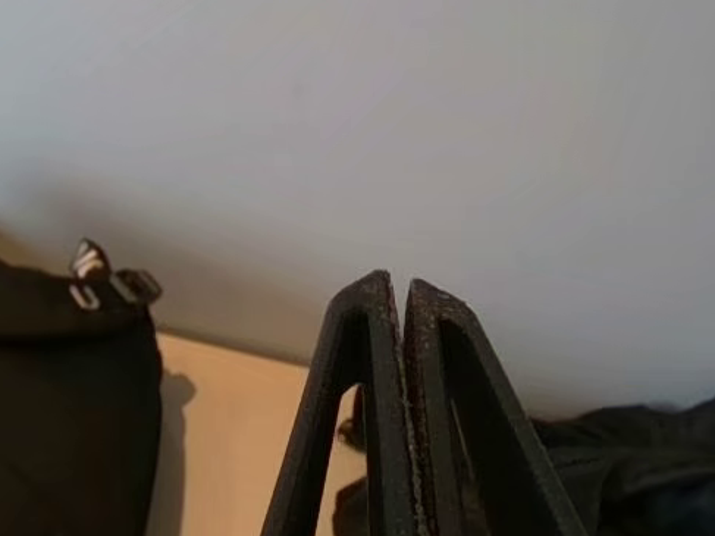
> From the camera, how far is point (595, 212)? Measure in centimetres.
64.6
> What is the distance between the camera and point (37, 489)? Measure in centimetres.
54.7
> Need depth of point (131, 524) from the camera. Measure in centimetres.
59.7
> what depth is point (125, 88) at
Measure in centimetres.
66.0
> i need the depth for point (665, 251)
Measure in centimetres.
65.5
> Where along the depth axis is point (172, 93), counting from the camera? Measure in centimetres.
65.5
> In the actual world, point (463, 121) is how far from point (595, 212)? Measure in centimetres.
11.1
